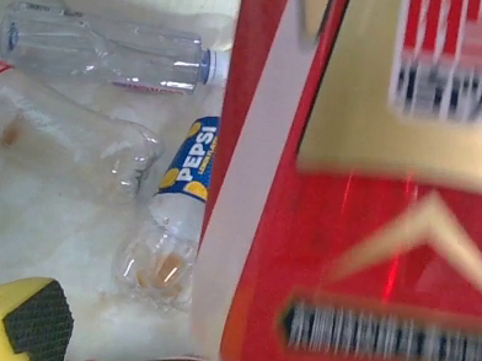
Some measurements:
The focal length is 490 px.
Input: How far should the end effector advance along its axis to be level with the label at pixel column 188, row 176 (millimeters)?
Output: Only counting the approach direction, the label at pixel column 188, row 176 is forward of the fingertip plane by 213 millimeters.
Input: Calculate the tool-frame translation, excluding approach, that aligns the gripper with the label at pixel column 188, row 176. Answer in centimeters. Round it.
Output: The alignment correction needed for the label at pixel column 188, row 176 in the gripper frame is 8 centimeters left and 10 centimeters down.
